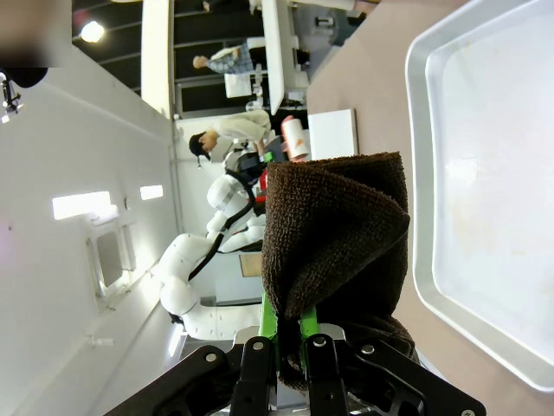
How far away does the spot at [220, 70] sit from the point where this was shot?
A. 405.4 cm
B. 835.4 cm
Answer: A
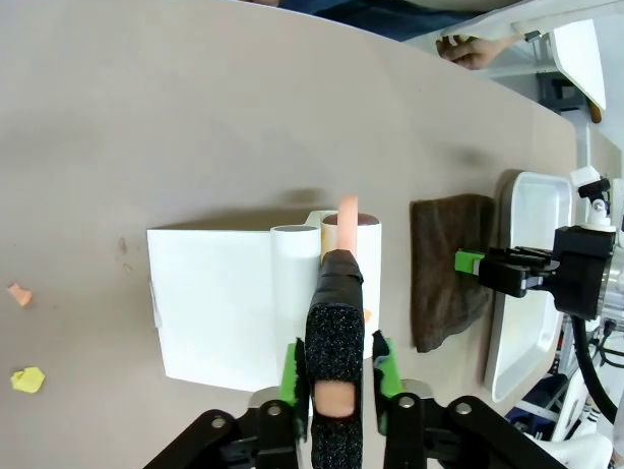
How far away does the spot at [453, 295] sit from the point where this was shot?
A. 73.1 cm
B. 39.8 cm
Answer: B
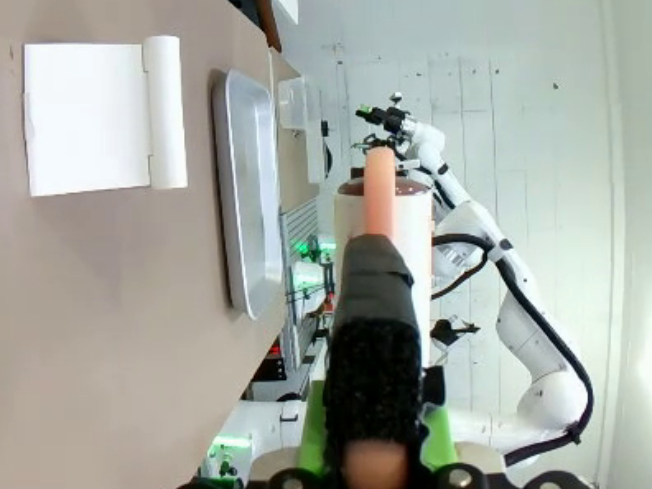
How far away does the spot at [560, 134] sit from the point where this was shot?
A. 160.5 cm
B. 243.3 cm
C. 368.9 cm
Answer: C
